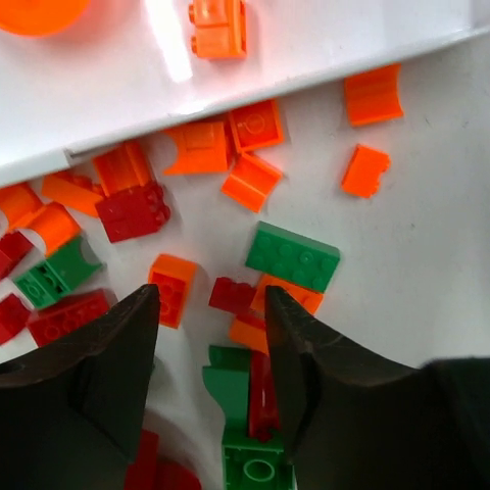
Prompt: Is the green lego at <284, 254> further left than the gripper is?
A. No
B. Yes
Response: A

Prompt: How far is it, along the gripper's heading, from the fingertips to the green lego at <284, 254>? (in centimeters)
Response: 0.8 cm

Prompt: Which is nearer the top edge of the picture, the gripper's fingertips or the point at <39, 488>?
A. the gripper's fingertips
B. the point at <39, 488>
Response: A

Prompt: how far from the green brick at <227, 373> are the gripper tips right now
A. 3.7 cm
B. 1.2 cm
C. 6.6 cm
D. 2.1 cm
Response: A

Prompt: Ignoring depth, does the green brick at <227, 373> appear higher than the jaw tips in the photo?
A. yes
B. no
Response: B

